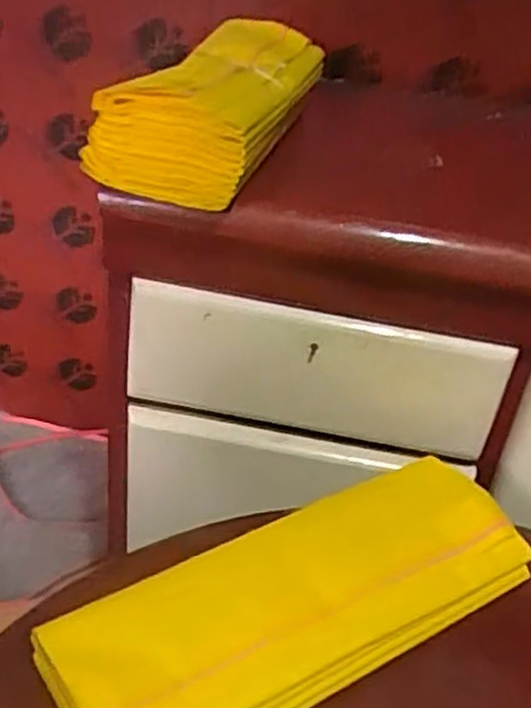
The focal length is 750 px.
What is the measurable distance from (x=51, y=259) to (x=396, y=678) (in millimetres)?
938

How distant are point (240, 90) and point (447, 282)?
9.17 inches

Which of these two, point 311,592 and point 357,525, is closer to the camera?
point 311,592

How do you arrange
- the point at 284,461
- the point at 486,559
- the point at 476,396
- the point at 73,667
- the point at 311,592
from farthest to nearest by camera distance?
the point at 284,461, the point at 476,396, the point at 486,559, the point at 311,592, the point at 73,667

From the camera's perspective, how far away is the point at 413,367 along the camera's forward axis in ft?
2.17

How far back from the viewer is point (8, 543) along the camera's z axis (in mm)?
1189

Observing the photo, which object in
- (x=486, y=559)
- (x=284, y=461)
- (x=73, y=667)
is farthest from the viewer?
(x=284, y=461)

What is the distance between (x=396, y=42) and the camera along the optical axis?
1.08m

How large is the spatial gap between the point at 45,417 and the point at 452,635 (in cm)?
103.7

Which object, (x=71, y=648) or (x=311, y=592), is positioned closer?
(x=71, y=648)

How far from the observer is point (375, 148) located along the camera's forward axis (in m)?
1.09

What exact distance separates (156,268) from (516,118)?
569 millimetres

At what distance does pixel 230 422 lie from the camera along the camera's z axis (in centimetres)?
72.6

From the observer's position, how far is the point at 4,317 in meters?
1.35

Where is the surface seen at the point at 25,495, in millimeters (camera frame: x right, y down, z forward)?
(-408, 240, 1259)

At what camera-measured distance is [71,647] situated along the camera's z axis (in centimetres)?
45.6

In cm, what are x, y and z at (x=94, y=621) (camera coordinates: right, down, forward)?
(-10.9, 17.0, 47.4)

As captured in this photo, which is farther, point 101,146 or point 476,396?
point 476,396

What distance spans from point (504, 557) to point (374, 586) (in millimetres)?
113

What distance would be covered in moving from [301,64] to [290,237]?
0.28 metres

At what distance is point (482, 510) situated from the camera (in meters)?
0.61

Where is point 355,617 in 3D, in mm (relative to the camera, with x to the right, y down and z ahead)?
(61, 178, 512)

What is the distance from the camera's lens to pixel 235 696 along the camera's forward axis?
1.468 feet
